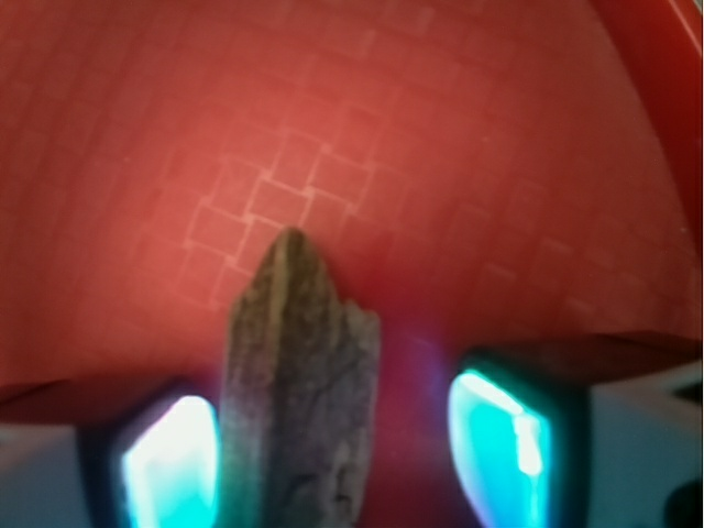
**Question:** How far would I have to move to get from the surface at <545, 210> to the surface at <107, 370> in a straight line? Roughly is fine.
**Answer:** The 3D distance between the surface at <545, 210> and the surface at <107, 370> comes to 4 in.

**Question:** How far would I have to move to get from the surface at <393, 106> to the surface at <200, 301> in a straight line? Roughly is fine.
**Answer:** The 3D distance between the surface at <393, 106> and the surface at <200, 301> comes to 2 in.

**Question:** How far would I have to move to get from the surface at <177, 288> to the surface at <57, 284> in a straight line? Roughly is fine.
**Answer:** The 3D distance between the surface at <177, 288> and the surface at <57, 284> comes to 1 in.

